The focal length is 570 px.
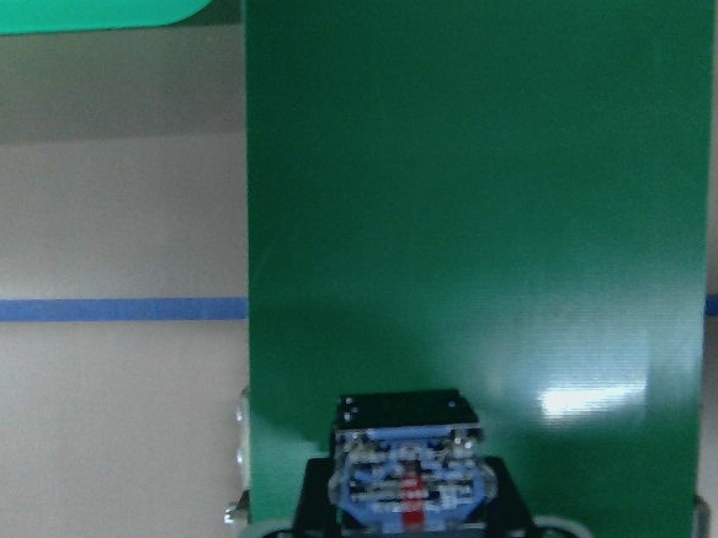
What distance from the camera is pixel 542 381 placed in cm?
16.8

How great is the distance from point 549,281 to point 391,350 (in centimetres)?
4.9

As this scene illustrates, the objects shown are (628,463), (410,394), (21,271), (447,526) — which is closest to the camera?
(447,526)

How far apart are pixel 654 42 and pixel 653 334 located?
0.084m

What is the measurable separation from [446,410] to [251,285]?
0.064 metres

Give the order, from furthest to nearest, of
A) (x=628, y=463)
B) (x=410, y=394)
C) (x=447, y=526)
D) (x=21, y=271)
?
(x=21, y=271) > (x=628, y=463) > (x=410, y=394) > (x=447, y=526)

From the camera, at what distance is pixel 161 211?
0.244 metres

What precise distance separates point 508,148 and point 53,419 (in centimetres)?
22.0

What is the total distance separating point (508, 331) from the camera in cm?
16.2

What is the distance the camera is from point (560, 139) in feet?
0.523

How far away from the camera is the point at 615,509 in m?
0.175

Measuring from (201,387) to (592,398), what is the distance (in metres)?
0.159

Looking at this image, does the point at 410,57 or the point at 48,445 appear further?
the point at 48,445

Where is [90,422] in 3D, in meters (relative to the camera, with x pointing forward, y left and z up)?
(0.249, 0.117, -0.067)

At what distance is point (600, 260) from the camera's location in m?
0.163

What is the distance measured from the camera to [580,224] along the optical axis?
16.1 cm

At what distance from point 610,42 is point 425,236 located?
0.076 m

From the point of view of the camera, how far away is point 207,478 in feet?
0.823

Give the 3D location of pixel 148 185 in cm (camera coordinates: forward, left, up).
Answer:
(24.3, 8.9, 3.5)

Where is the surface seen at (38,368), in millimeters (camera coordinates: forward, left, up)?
(247, 138, -43)

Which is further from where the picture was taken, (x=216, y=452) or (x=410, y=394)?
(x=216, y=452)

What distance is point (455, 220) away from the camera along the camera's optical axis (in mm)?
158

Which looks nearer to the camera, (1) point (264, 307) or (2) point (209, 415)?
(1) point (264, 307)
